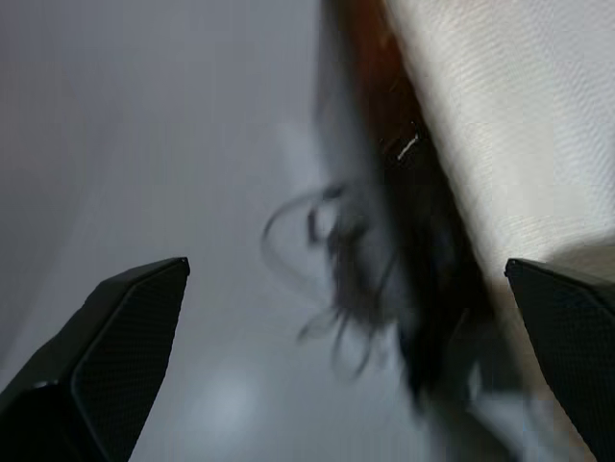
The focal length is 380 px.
[request] Is it more than 30 cm from the camera to the point at (251, 310)?
A) No B) Yes
[reply] B
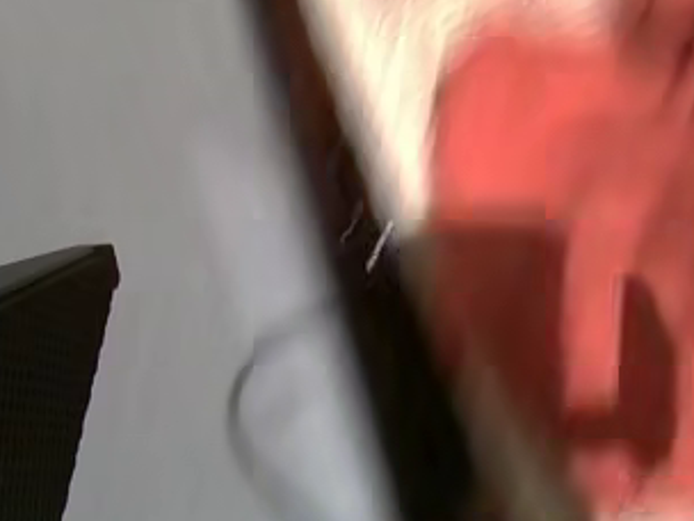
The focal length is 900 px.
[request] Is it more than 20 cm from the camera to the point at (453, 266)?
A) No B) Yes
[reply] B
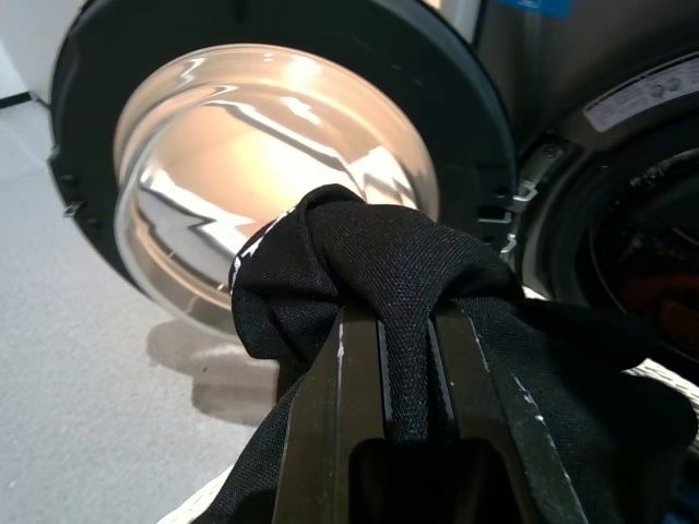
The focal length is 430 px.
[request] Is it more than 50 cm from the camera to the point at (260, 43)?
A) Yes B) No
[reply] B
